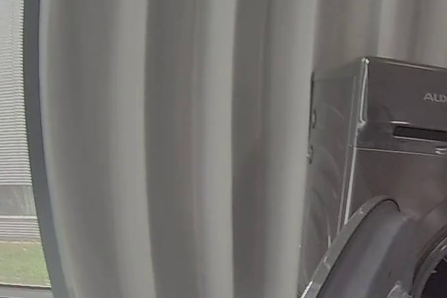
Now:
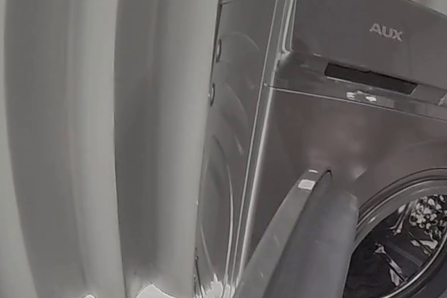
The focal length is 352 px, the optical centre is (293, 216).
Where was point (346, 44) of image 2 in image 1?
[406, 111]
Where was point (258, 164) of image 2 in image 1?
[348, 204]
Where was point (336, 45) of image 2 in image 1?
[400, 112]
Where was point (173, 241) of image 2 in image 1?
[278, 280]
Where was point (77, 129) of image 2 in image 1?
[201, 184]
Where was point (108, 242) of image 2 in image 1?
[223, 279]
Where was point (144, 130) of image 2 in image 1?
[255, 185]
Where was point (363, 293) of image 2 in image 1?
out of view
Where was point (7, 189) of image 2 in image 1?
[142, 231]
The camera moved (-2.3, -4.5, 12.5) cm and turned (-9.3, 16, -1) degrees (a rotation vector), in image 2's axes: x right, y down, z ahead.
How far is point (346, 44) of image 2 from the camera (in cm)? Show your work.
Same point in image 1: (406, 111)
Lens distortion: too large to triangulate
Estimated depth ≈ 32.8 cm
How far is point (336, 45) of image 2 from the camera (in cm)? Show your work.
Same point in image 1: (400, 112)
Lens distortion: too large to triangulate
Estimated depth ≈ 32.4 cm
